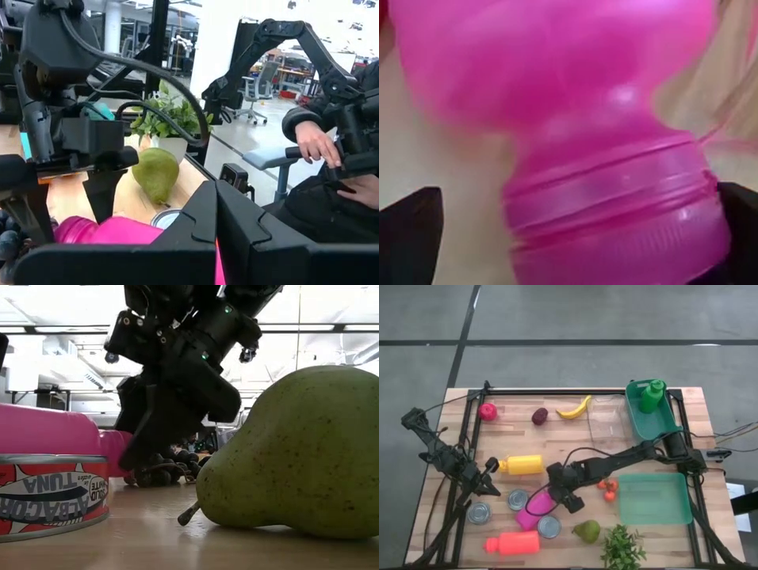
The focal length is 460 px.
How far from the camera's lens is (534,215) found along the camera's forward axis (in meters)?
0.096

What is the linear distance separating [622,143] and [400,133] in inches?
2.77

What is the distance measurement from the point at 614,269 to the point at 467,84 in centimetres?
4.7

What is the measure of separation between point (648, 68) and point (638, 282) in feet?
0.142

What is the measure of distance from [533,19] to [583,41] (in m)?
0.011

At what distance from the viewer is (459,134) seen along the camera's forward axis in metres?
0.137

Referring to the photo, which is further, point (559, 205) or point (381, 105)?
point (381, 105)

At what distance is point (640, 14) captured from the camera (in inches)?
3.44

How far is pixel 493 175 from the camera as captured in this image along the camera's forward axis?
0.136 m

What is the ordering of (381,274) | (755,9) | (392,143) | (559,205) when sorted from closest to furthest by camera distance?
(381,274)
(559,205)
(392,143)
(755,9)

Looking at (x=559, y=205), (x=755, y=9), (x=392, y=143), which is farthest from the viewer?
(x=755, y=9)

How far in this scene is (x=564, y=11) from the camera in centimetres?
8.6

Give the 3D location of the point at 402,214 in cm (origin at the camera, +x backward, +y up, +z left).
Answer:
(-8.7, -1.4, 3.2)

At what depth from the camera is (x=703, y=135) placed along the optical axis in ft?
0.508

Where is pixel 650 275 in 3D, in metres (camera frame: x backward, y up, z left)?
(-0.093, -0.026, -0.016)

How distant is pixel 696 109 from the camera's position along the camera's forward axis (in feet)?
0.513

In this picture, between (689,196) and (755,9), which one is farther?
(755,9)

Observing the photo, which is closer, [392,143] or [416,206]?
[416,206]

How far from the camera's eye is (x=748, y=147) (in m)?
0.158

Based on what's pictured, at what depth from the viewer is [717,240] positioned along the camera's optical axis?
96 millimetres

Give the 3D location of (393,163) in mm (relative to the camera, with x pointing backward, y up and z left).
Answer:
(-130, -6, 50)

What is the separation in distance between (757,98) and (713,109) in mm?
18

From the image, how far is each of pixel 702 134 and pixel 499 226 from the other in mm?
73
